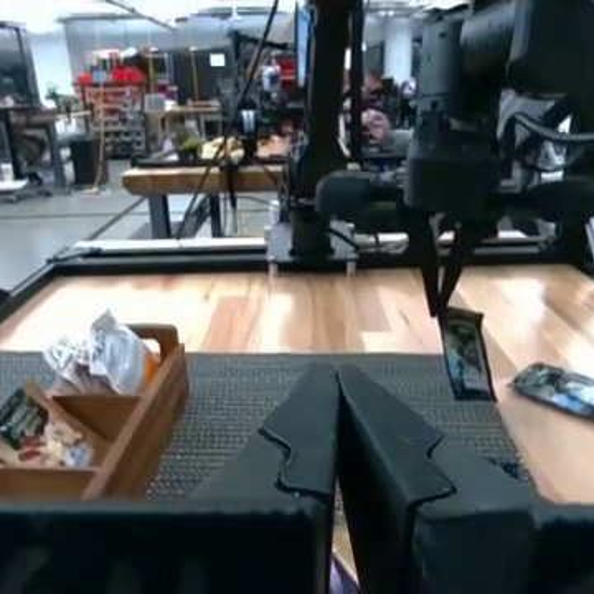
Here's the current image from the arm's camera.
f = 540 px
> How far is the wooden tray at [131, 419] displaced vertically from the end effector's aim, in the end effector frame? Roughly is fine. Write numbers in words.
Down five inches.
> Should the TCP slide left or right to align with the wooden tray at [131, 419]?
Left.
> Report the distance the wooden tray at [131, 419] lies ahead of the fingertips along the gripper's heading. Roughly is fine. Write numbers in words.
Eight inches.
